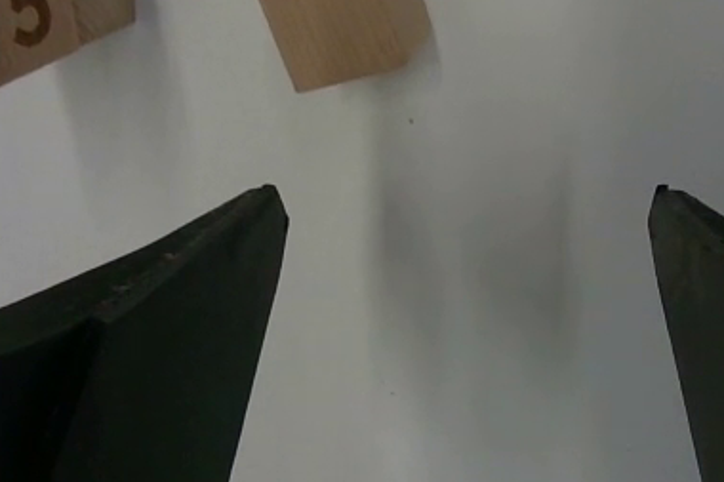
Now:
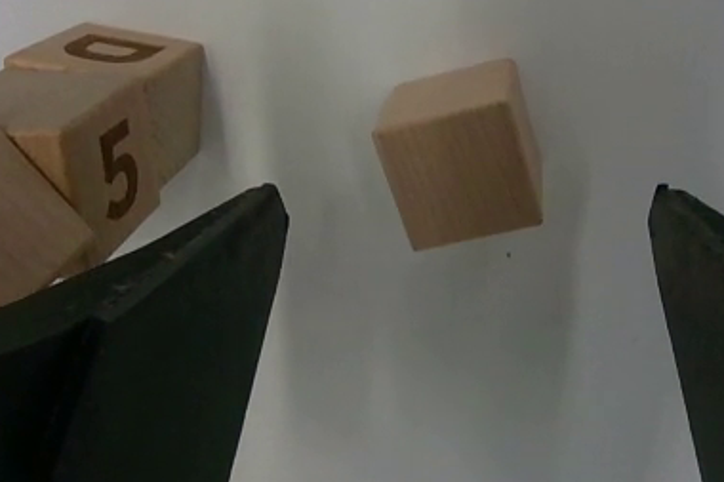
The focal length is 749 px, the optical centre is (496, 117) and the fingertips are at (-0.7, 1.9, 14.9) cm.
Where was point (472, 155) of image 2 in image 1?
out of view
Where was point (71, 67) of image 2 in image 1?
out of view
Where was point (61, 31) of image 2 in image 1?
out of view
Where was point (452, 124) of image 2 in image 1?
out of view
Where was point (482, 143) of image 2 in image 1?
out of view
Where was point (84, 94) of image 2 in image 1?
out of view
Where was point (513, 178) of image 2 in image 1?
[376, 21]
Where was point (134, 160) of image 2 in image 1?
[45, 1]
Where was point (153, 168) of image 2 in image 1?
[70, 15]
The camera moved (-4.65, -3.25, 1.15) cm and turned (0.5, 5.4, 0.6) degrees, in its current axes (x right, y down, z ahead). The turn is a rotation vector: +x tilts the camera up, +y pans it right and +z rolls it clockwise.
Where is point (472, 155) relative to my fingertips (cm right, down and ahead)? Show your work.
In image 1: out of view, so can't triangulate
Estimated depth: about 15.2 cm
Right of the camera = (x - centre x) * depth / focal length = (472 - 496) * 15.2 / 749 = -0.5 cm
Down from the camera = (y - centre y) * depth / focal length = (155 - 117) * 15.2 / 749 = 0.8 cm
From the fingertips = (right, down, depth) - fingertips = (-0.5, 0.8, 15.2) - (-0.7, 1.9, 14.9) = (0.2, -1.1, 0.3) cm
Would the fingertips close on that exact spot? maybe
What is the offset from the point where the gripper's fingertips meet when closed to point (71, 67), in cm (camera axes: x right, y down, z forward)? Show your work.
In image 1: out of view, so can't triangulate
Estimated depth: about 15.1 cm
Right of the camera = (x - centre x) * depth / focal length = (71 - 496) * 15.1 / 749 = -8.6 cm
Down from the camera = (y - centre y) * depth / focal length = (67 - 117) * 15.1 / 749 = -1.0 cm
From the fingertips = (right, down, depth) - fingertips = (-8.6, -1.0, 15.1) - (-0.7, 1.9, 14.9) = (-7.9, -2.9, 0.2) cm
Would the fingertips close on that exact spot? no
